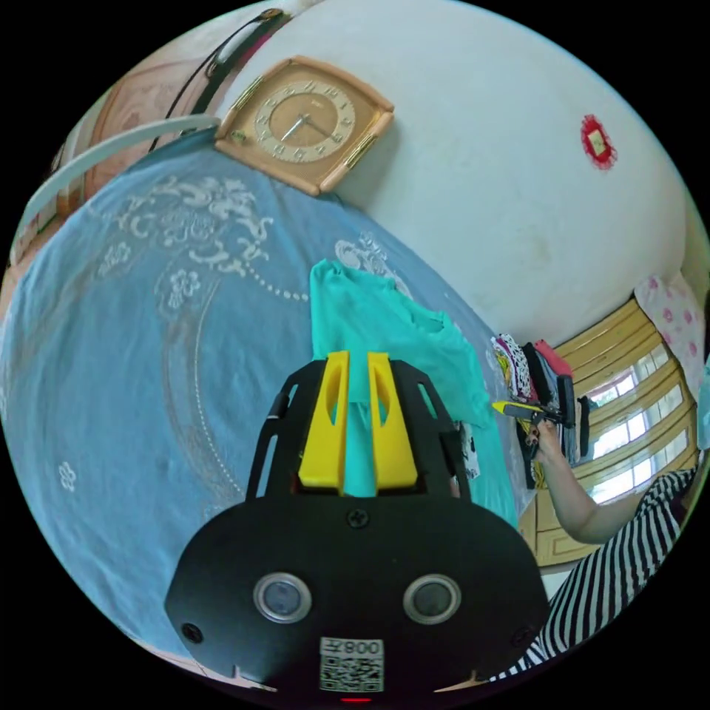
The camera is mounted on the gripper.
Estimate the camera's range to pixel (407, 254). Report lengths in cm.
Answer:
77.1 cm
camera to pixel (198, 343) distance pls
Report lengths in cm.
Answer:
20.0 cm
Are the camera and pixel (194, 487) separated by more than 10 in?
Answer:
no
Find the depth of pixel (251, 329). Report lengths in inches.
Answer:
10.0 in
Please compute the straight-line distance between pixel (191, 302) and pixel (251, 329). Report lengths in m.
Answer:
0.091 m
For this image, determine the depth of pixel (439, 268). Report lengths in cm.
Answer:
93.9 cm
